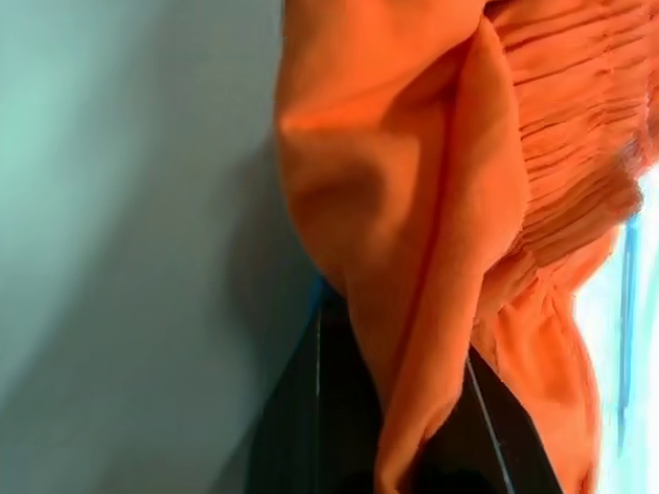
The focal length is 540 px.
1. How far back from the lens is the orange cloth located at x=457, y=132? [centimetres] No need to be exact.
About 7 cm.
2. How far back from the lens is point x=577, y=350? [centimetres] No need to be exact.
About 13 cm.
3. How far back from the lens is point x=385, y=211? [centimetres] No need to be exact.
About 7 cm.
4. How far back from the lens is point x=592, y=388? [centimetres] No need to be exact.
About 14 cm.
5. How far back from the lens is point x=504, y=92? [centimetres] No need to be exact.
About 7 cm.
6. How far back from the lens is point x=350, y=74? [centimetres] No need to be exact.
About 7 cm.
